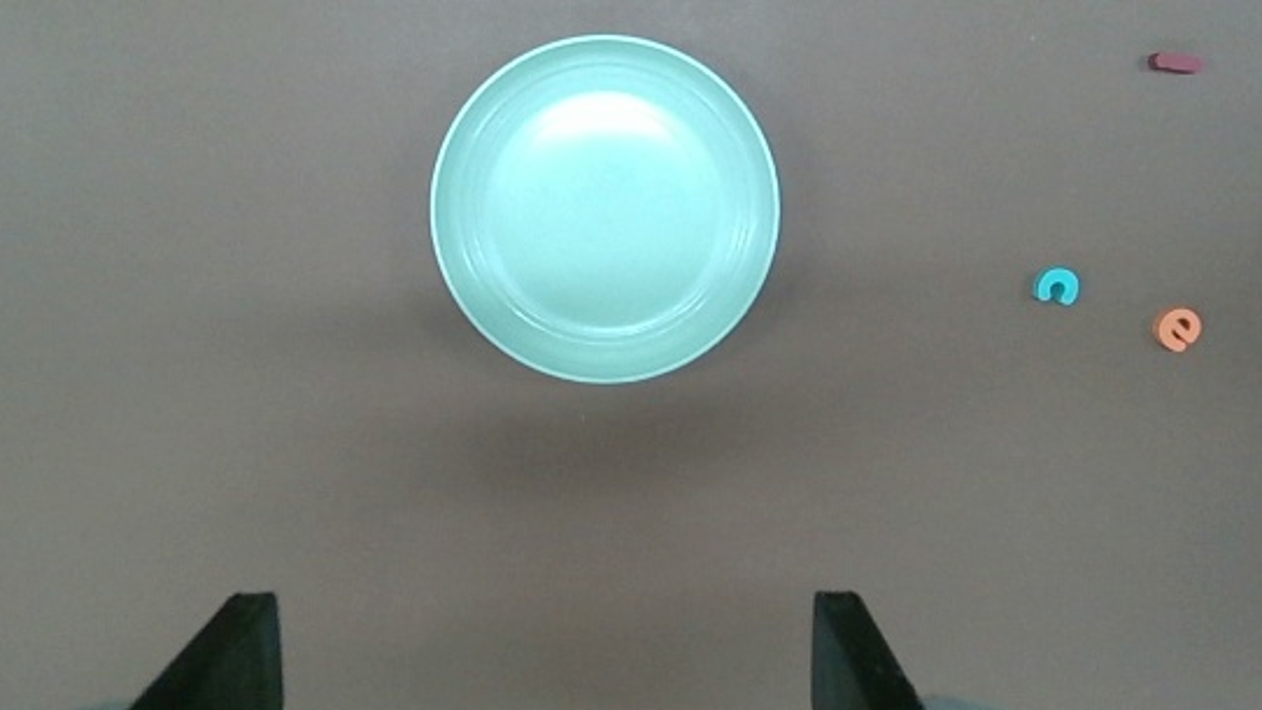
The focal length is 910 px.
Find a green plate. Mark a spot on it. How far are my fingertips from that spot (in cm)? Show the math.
Where the fingertips would meet: at (548, 612), depth ≈ 16.4 cm
Green plate: at (604, 210), depth ≈ 53.0 cm
Forward = object depth - fingertip depth = 53.0 - 16.4 = 36.6 cm
Right of the fingertips ≈ 1.0 cm
Down from the fingertips ≈ -9.8 cm
Distance = √(forward² + right² + down²) = √(36.6² + 1.0² + (-9.8)²) = 37.9 cm
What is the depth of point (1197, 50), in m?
0.52
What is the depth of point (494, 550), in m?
0.57
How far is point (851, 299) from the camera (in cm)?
54.4
